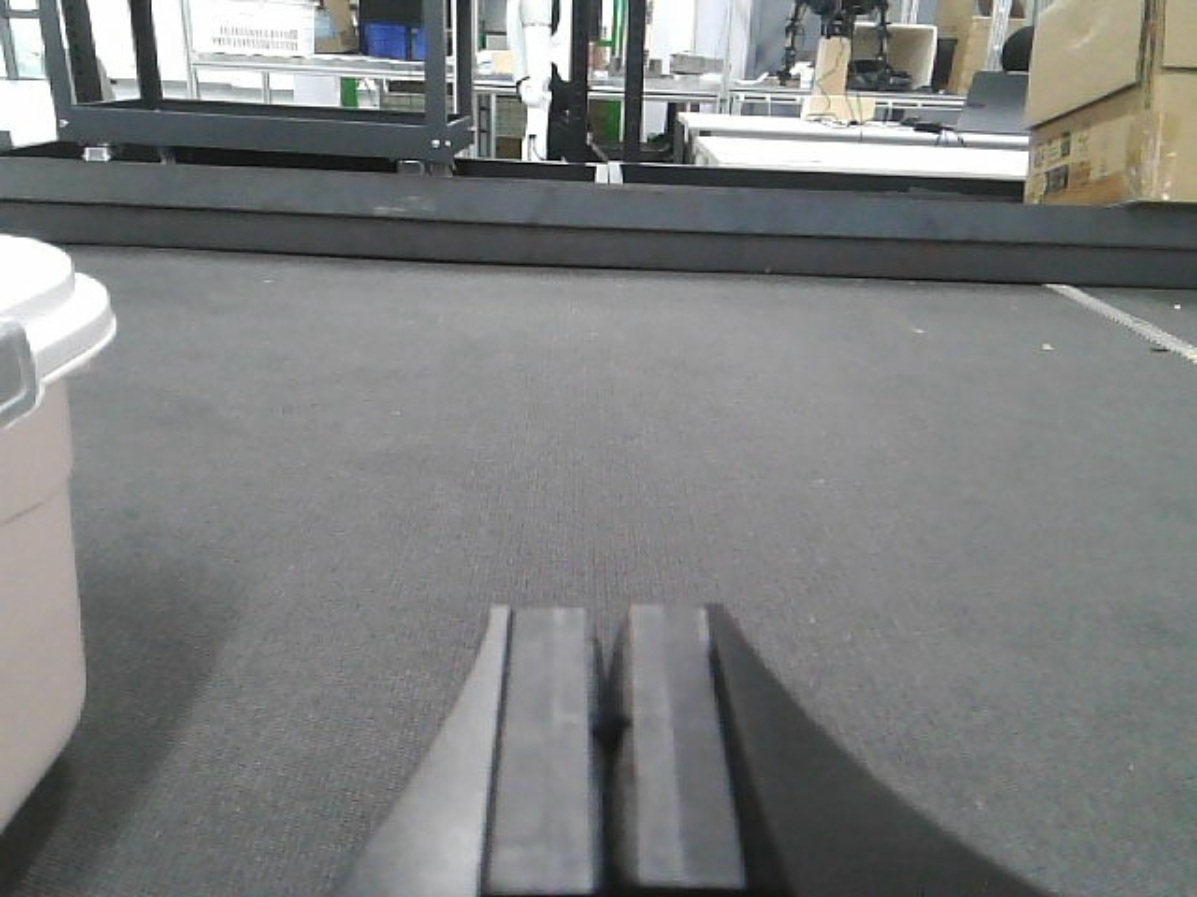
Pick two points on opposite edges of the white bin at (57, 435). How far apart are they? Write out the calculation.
True size ≈ 15.9 cm
Endpoints: (57, 251), (57, 755)
Size in pixels = 755 − 251 = 504 px
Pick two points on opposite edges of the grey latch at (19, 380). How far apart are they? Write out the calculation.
True size ≈ 2.4 cm
Endpoints: (19, 324), (19, 417)
Size in pixels = 417 − 324 = 93 px
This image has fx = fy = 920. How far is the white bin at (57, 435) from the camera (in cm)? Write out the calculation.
Depth = focal length × true size / size in pixels = 920 × 15.9 / 504 = 29.0 cm
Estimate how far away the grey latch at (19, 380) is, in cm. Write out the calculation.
Depth = focal length × true size / size in pixels = 920 × 2.4 / 93 = 23.7 cm
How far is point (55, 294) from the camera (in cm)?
27.5
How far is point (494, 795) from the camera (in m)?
0.080
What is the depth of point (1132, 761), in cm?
31.3
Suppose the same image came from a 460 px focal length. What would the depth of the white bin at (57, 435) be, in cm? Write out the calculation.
Depth = focal length × true size / size in pixels = 460 × 15.9 / 504 = 14.5 cm
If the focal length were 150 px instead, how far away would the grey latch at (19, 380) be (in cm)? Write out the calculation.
Depth = focal length × true size / size in pixels = 150 × 2.4 / 93 = 3.9 cm
